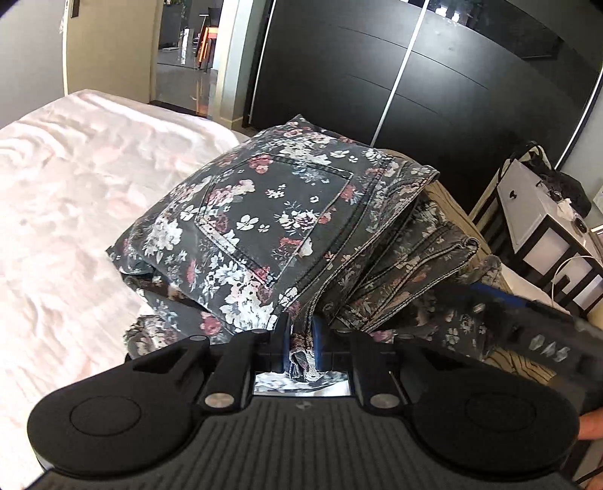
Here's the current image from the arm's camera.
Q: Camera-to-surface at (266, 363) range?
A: 9.4 centimetres.
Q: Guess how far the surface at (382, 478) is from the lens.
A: 3.8 centimetres.
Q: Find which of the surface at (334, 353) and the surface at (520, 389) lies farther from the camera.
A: The surface at (334, 353).
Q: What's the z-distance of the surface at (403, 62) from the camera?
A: 108.6 centimetres.
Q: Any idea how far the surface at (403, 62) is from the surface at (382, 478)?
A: 150.0 centimetres.
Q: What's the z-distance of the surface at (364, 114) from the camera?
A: 134.8 centimetres.
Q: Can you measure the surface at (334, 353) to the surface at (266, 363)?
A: 2.4 centimetres.
